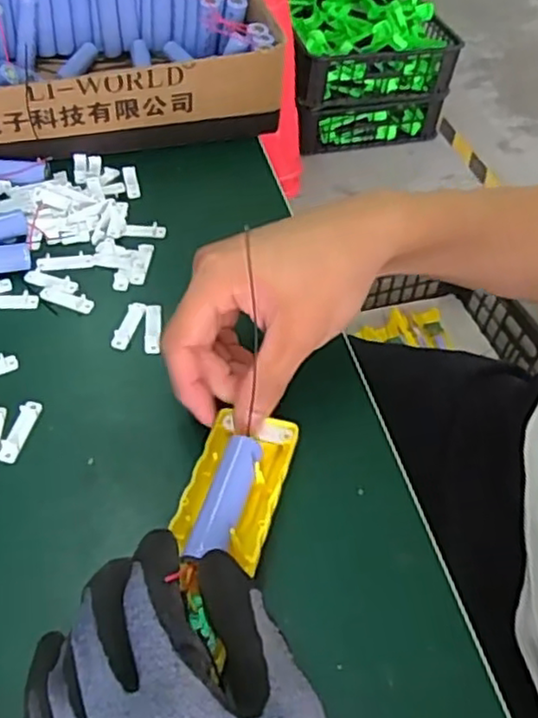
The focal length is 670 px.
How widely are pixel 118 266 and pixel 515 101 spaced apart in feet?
5.856

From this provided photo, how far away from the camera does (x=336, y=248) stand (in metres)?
0.334

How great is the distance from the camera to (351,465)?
1.179ft

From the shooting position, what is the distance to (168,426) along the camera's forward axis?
1.209 feet

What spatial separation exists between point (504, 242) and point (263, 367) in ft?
0.513

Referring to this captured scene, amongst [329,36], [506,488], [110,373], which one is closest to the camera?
[110,373]

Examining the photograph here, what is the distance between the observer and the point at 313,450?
36.3 centimetres

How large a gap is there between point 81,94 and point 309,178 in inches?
49.60

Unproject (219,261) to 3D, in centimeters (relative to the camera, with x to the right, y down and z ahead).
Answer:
(-2.5, -4.9, 32.4)

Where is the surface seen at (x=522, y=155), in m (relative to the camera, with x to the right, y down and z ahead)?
(0.647, -0.535, 1.765)

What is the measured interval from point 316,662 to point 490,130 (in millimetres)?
1771

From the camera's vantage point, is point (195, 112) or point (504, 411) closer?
point (195, 112)

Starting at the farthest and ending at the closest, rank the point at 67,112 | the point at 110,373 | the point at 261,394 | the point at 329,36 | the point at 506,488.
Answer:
the point at 329,36, the point at 506,488, the point at 67,112, the point at 110,373, the point at 261,394

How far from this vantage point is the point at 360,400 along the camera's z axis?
1.231ft

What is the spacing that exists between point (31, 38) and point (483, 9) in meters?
2.193

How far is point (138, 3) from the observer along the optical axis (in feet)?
1.848

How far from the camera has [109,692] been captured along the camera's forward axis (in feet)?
0.756

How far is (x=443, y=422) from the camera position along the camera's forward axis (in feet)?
1.907

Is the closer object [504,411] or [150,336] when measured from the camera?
[150,336]

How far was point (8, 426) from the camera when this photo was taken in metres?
0.352

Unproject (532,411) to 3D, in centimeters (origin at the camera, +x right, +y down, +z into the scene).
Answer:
(20.0, 3.6, 55.7)

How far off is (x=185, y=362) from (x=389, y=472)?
118 millimetres

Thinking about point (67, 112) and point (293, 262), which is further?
point (67, 112)
